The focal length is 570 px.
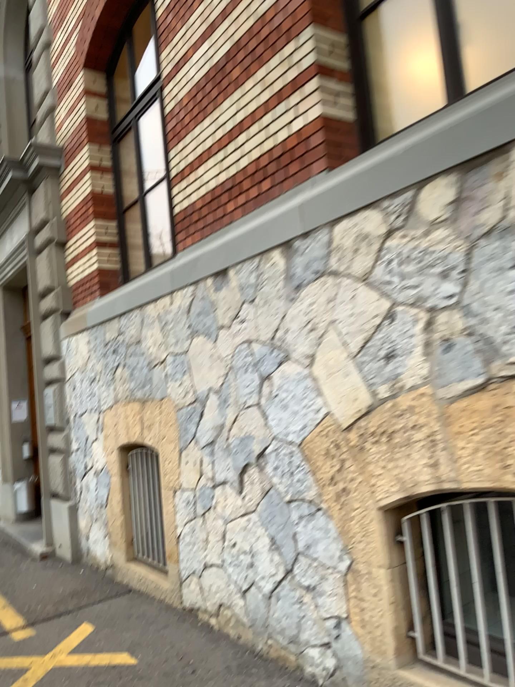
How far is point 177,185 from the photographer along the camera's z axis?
4.33 meters

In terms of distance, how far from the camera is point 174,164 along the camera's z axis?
14.3ft

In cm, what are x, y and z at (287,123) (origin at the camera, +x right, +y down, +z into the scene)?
(17, -118, 316)

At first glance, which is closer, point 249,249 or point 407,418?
point 407,418

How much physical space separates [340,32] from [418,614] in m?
2.80

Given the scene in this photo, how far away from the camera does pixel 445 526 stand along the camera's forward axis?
243 cm

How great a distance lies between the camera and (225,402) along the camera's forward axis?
3580 mm

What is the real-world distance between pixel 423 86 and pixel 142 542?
13.4 feet

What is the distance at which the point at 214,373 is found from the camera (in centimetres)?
368

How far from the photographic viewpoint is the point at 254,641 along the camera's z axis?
337 centimetres

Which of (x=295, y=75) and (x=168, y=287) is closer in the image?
(x=295, y=75)

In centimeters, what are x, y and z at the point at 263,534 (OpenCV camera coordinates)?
(4, 114, 329)

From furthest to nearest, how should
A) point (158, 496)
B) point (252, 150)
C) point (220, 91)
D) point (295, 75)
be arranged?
1. point (158, 496)
2. point (220, 91)
3. point (252, 150)
4. point (295, 75)

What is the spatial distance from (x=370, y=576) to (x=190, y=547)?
1.82 metres

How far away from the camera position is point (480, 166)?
6.78 feet

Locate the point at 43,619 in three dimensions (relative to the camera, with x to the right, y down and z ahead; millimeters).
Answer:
(-1536, 2042, 4098)

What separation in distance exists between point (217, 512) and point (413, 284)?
215 cm

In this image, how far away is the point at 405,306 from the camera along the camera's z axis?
7.75 ft

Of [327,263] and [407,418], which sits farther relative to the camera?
[327,263]

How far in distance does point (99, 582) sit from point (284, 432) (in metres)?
2.86

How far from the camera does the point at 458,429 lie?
2.15 metres

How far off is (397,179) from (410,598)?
1.79m

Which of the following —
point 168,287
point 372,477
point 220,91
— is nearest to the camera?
point 372,477
